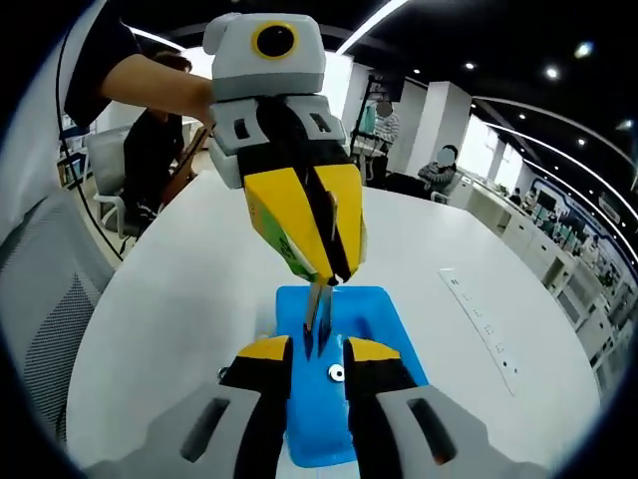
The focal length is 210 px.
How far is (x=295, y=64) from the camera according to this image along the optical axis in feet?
0.321

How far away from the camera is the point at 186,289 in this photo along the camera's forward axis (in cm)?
22.5

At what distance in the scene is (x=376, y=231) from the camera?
458 millimetres

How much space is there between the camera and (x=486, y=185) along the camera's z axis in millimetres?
3851

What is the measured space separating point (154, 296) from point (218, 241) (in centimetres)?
14.5

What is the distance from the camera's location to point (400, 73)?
1.191 meters

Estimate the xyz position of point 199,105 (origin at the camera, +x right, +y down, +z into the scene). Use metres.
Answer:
(-0.113, -0.130, 0.142)

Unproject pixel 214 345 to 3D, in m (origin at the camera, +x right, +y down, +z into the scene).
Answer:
(-0.108, 0.105, 0.179)

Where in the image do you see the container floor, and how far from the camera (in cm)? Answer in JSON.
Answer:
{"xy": [384, 323], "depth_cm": 21.0}

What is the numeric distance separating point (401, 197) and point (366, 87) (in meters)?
1.398

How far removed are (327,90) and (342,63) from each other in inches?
28.05

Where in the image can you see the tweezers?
[314,309]

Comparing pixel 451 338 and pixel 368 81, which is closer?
pixel 451 338

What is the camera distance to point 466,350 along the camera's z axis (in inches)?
8.64

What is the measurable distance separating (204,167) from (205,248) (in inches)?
127.69

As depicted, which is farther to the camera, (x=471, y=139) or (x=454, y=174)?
(x=471, y=139)

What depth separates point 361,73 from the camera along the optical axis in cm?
315.9

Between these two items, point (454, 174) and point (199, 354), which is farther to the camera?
point (454, 174)

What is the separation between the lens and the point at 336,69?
3081mm
